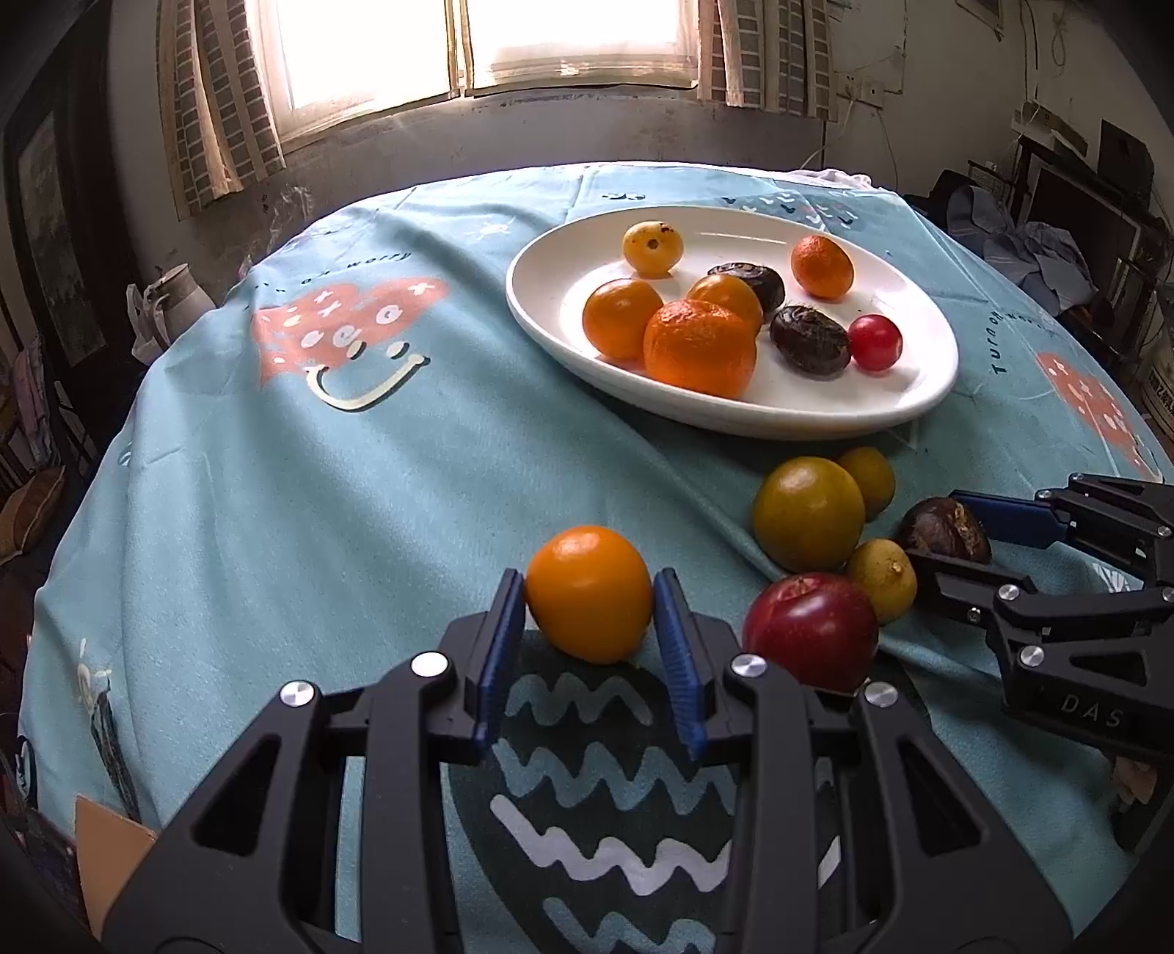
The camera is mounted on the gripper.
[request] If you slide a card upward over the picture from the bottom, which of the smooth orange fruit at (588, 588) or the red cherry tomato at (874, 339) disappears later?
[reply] the red cherry tomato
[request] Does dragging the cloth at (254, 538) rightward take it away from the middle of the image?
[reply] no
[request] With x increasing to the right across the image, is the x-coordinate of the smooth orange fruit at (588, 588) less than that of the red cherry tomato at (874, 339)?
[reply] yes
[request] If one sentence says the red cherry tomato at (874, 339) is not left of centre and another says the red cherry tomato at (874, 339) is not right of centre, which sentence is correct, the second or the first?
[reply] the first
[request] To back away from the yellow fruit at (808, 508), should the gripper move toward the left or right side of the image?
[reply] left
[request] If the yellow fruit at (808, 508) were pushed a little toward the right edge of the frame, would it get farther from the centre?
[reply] yes
